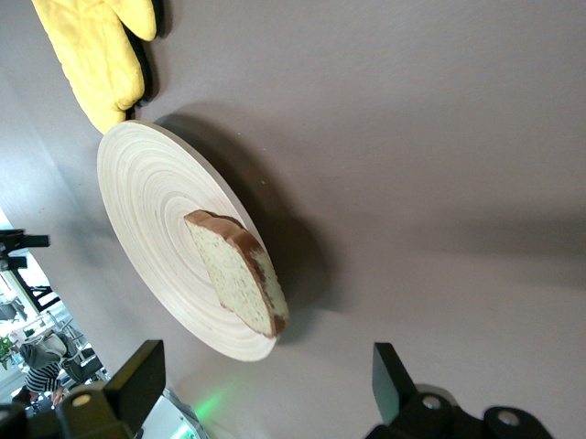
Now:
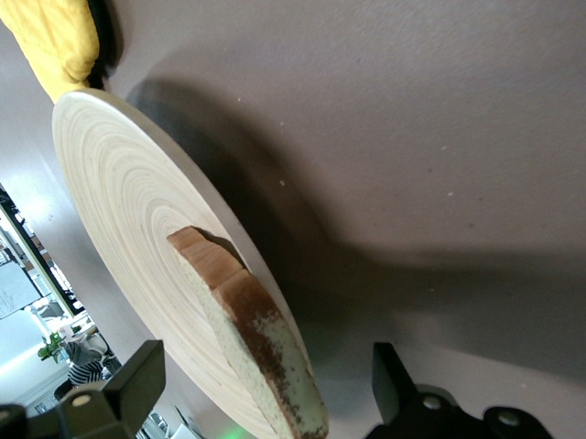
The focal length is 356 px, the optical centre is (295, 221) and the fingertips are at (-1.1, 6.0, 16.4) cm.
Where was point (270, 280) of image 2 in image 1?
[257, 234]
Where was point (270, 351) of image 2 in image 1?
[258, 268]
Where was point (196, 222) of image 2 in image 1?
[204, 207]
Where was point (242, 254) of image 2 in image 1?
[242, 220]
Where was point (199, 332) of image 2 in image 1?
[195, 291]
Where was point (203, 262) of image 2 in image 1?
[217, 226]
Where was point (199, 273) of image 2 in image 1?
[215, 232]
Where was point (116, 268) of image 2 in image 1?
[129, 245]
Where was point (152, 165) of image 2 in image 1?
[176, 168]
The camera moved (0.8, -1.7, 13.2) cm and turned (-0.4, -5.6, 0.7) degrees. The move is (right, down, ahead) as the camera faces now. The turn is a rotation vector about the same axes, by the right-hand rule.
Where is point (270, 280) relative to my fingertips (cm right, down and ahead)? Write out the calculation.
In image 1: (257, 234)
Lens distortion: small
With the camera's turn undone = (257, 234) rotated by (0.4, 5.6, -0.7) degrees = (292, 232)
Shift in y = 232 − 280 = -48 px
Pixels from centre = 232 − 221 = 11 px
Depth = (focal length × move down − pixels from centre × move ahead) ÷ shift = (356 × (-1.7) − 11 × 13.2) ÷ (-48) = (-605.2 − 145.2) ÷ (-48) = -750.4 ÷ (-48) = 15.6 cm
Right of the camera = (x − centre x) × depth ÷ focal length = (270 − 295) × 15.6 ÷ 356 = -1.1 cm
Down from the camera = (y − centre y) × depth ÷ focal length = (280 − 221) × 15.6 ÷ 356 = 2.6 cm
From the fingertips = (right, down, depth) − fingertips = (-1.1, 2.6, 15.6) − (-1.1, 6.0, 16.4) = (0.0, -3.4, -0.8) cm
Would closing now pinch that exact spot? no
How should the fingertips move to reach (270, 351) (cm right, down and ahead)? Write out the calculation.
In image 1: (258, 268)
Lens distortion: small
With the camera's turn undone = (258, 268) rotated by (0.4, 5.6, -0.7) degrees = (294, 265)
Shift in y = 265 − 351 = -86 px
Pixels from centre = 265 − 221 = 44 px
Depth = (focal length × move down − pixels from centre × move ahead) ÷ shift = (356 × (-1.7) − 44 × 13.2) ÷ (-86) = (-605.2 − 580.8) ÷ (-86) = -1186 ÷ (-86) = 13.8 cm
Right of the camera = (x − centre x) × depth ÷ focal length = (270 − 295) × 13.8 ÷ 356 = -1.0 cm
Down from the camera = (y − centre y) × depth ÷ focal length = (351 − 221) × 13.8 ÷ 356 = 5.0 cm
From the fingertips = (right, down, depth) − fingertips = (-1.0, 5.0, 13.8) − (-1.1, 6.0, 16.4) = (0.1, -1.0, -2.6) cm
Would closing now pinch that exact spot? maybe
